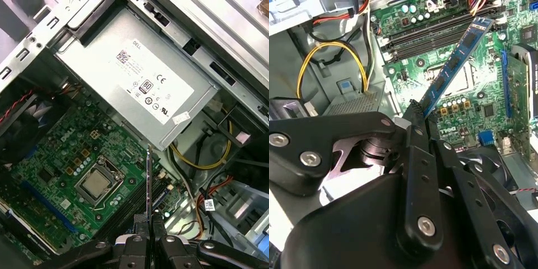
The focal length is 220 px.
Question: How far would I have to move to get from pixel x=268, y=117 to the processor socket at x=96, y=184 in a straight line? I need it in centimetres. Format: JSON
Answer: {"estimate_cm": 24.3}

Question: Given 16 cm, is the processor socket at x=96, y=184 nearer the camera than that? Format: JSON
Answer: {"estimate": false}

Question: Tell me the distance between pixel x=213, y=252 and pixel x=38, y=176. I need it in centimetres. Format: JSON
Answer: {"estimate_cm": 30.5}

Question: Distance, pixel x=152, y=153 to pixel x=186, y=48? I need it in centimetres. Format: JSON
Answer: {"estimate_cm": 18.8}

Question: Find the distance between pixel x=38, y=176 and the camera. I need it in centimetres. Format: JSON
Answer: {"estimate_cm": 34.1}

